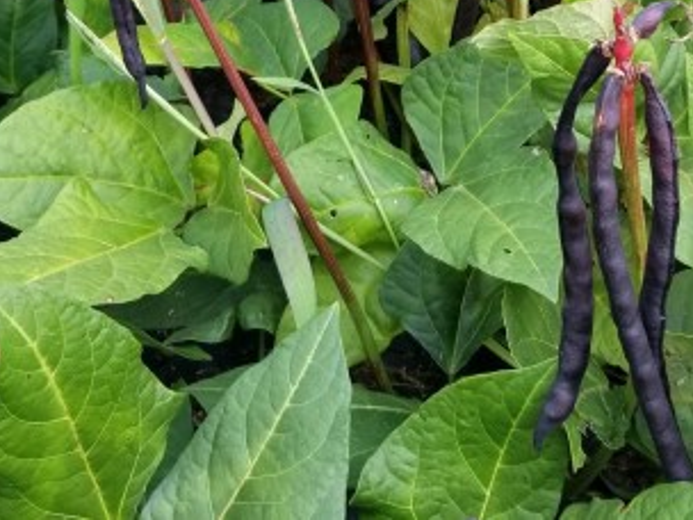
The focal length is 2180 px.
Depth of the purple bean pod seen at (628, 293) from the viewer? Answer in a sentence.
The distance between the camera and the purple bean pod seen at (628, 293) comes out to 77.6 centimetres.
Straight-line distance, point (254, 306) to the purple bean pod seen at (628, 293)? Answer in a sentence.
The segment joining point (254, 306) and the purple bean pod seen at (628, 293) has a length of 23.7 centimetres.
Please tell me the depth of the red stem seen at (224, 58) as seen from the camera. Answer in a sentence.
In camera coordinates, the red stem seen at (224, 58) has a depth of 90.7 centimetres.
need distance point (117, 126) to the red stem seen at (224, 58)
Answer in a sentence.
The real-world distance between point (117, 126) and the red stem seen at (224, 58) is approximately 8.5 centimetres.
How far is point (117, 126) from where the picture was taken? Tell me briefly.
Point (117, 126) lies at roughly 96.6 centimetres from the camera.
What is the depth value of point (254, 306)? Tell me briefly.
The camera is separated from point (254, 306) by 96.2 centimetres.
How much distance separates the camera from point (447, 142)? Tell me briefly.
The range from the camera to point (447, 142) is 95.7 centimetres.
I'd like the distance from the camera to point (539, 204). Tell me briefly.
The picture puts point (539, 204) at a depth of 89.1 centimetres.
